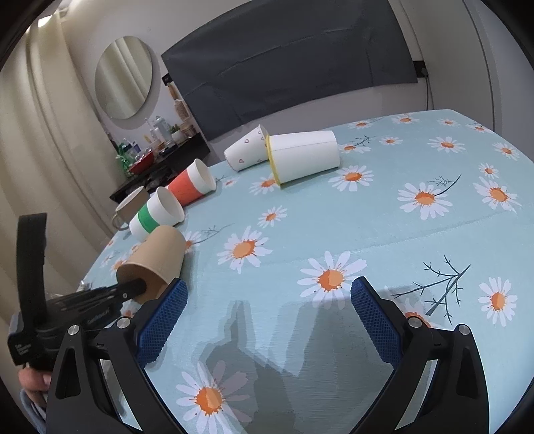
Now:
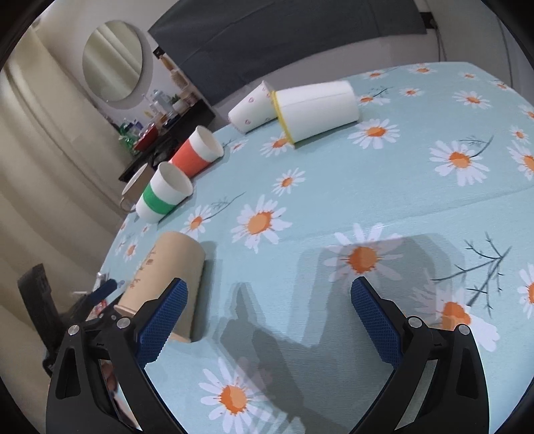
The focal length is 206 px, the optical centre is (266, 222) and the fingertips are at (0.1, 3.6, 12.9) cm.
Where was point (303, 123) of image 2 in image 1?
[290, 167]
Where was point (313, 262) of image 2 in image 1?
[288, 282]
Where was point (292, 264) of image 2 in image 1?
[270, 283]
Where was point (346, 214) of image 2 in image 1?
[320, 244]
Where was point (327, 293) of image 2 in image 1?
[299, 306]
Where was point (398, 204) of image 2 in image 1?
[366, 235]
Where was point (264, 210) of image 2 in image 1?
[249, 239]
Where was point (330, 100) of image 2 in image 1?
[316, 147]
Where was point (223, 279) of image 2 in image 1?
[208, 295]
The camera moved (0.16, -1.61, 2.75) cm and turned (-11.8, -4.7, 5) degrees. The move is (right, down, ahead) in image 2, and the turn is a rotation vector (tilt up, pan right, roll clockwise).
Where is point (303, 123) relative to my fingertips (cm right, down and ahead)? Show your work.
In image 1: (290, 167)
Lens distortion: too large to triangulate
Estimated depth ≈ 21.0 cm
Right of the camera ≈ 4.2 cm
Down from the camera ≈ -11.1 cm
From the fingertips = (right, down, depth) − fingertips = (4.2, -11.1, 21.0) − (0.1, 3.6, 12.9) = (4.1, -14.7, 8.1) cm
If I closed now, would that point be between the fingertips? no
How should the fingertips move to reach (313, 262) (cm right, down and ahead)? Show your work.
In image 1: (288, 282)
Lens distortion: small
Without the rotation = (288, 282) rotated by (11.8, 4.7, -5) degrees = (307, 236)
Parallax in y = 236 − 262 = -26 px
Pixels from centre = 236 − 222 = 14 px
Depth = (focal length × move down − pixels from centre × move ahead) / parallax = (206 × (-1.61) − 14 × 2.75) / (-26) = (-331.66 − 38.5) / (-26) = -370.16 / (-26) = 14.2 cm
Right of the camera ≈ 3.3 cm
Down from the camera ≈ 2.9 cm
From the fingertips = (right, down, depth) − fingertips = (3.3, 2.9, 14.2) − (0.1, 3.6, 12.9) = (3.2, -0.7, 1.3) cm
If I closed now, would that point be between the fingertips? maybe
